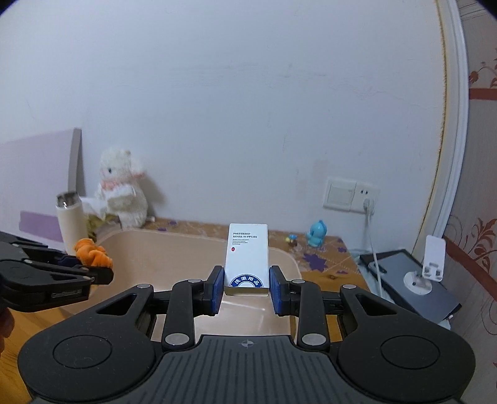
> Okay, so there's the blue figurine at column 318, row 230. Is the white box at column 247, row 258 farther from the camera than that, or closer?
closer
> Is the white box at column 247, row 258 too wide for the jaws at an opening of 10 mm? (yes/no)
yes
